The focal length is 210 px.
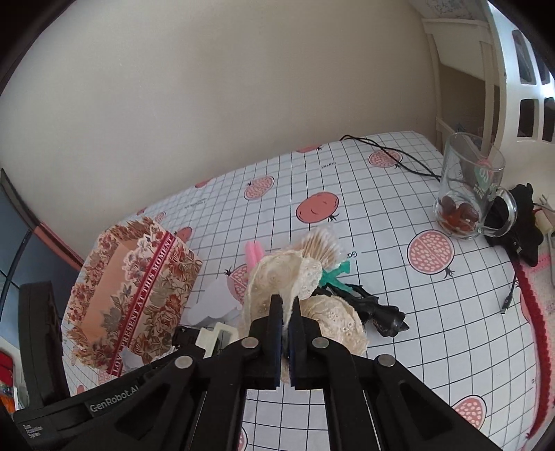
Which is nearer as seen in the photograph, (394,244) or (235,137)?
(394,244)

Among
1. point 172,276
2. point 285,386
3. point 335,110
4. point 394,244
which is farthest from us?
point 335,110

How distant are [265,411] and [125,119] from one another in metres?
0.75

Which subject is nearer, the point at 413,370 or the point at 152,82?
the point at 413,370

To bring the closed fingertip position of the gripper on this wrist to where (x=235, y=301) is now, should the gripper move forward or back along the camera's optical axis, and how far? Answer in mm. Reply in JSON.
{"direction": "forward", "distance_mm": 121}

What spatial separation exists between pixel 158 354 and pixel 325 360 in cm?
28.7

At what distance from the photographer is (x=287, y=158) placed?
458 millimetres

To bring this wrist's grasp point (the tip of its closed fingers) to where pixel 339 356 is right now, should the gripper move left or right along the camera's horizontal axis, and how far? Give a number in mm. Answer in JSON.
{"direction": "right", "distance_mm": 20}

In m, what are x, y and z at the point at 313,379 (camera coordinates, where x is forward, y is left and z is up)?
(0.063, -0.011, -0.048)

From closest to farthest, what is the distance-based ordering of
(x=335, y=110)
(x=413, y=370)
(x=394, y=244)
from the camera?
(x=413, y=370) < (x=394, y=244) < (x=335, y=110)

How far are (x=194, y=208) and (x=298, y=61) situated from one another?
1.380 ft

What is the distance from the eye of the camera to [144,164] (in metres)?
0.55

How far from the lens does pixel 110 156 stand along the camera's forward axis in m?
0.51

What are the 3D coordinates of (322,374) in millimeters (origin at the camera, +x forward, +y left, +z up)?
(64, -14, -47)

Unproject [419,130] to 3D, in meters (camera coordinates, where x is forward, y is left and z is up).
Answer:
(0.427, -0.375, 0.302)

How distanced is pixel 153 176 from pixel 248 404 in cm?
69.0

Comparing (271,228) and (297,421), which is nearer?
(297,421)

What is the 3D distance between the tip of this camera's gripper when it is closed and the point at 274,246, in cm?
18.9

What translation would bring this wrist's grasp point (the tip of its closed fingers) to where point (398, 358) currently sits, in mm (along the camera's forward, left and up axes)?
(38, -117, -82)

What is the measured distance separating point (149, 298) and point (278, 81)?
49.5 centimetres

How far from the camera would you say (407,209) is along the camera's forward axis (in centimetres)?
26.8

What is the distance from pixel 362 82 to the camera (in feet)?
1.19

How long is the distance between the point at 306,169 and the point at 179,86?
1.278ft

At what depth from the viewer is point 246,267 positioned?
30.8 centimetres

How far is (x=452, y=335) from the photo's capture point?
0.15 metres

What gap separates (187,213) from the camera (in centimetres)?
46.7

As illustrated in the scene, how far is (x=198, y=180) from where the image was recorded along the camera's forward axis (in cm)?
60.7
